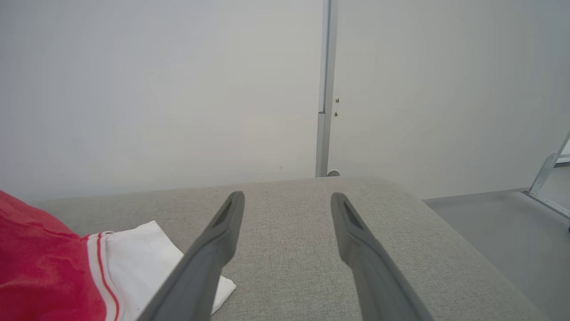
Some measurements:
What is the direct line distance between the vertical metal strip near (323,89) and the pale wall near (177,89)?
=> The straight-line distance between the vertical metal strip near (323,89) and the pale wall near (177,89) is 36.8 cm.
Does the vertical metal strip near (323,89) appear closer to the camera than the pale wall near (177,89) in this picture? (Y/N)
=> N.
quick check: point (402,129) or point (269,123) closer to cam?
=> Weighing point (402,129) against point (269,123) for camera distance, the nearer is point (269,123).
